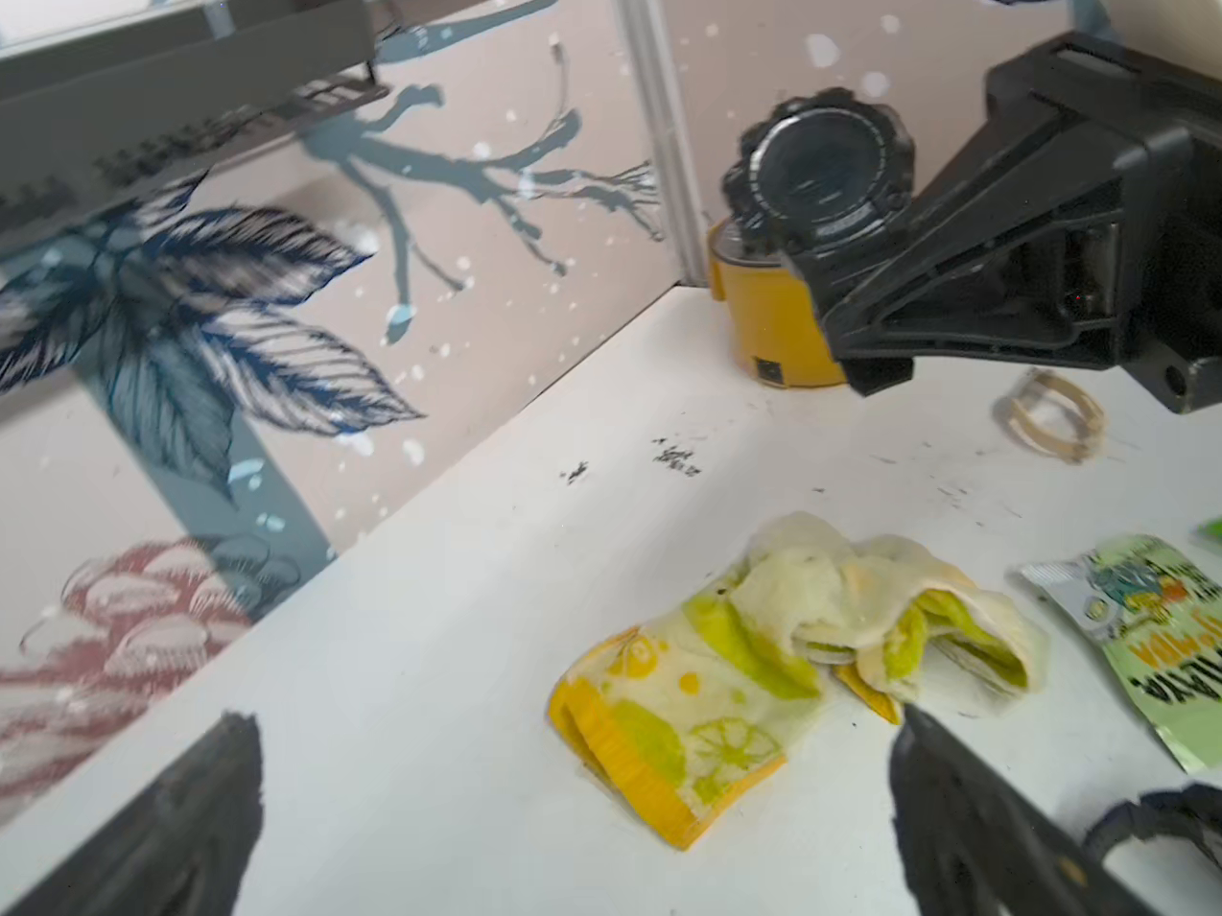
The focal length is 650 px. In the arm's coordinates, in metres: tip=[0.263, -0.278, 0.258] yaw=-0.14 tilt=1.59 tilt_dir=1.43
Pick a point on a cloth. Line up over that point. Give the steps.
Cloth: pixel (747, 671)
Going straight down, the gripper lands: below the picture
Error right in the picture ≈ 0.031 m
Error up in the picture ≈ 0.196 m
Picture right, in the arm's axes = (cos(yaw), sin(yaw)) = (cos(-0.14), sin(-0.14)) = (0.990, -0.140)
Picture up, in the arm's axes = (-sin(yaw), cos(yaw)) = (0.140, 0.990)
Move = error right × picture right + error up × picture up = 0.031 × (0.990, -0.140) + 0.196 × (0.140, 0.990) = (0.058, 0.190) m
Target = tip + move = (0.263, -0.278) + (0.058, 0.190) = (0.321, -0.088) m
Length of the move = √(0.058² + 0.190²) = 0.199 m
Lined up before the move (within 0.02 m)? 0.199 ≥ 0.02, so no
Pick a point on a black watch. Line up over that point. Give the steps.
Black watch: pixel (820, 172)
Going straight down, the gripper lands: below the picture
Error right in the picture ≈ 0.087 m
Error up in the picture ≈ 0.140 m
Picture right, in the arm's axes = (cos(yaw), sin(yaw)) = (cos(-0.14), sin(-0.14)) = (0.990, -0.140)
Picture up, in the arm's axes = (-sin(yaw), cos(yaw)) = (0.140, 0.990)
Move = error right × picture right + error up × picture up = 0.087 × (0.990, -0.140) + 0.140 × (0.140, 0.990) = (0.106, 0.126) m
Target = tip + move = (0.263, -0.278) + (0.106, 0.126) = (0.369, -0.152) m
Length of the move = √(0.106² + 0.126²) = 0.165 m
Lined up before the move (within 0.02 m)? 0.165 ≥ 0.02, so no
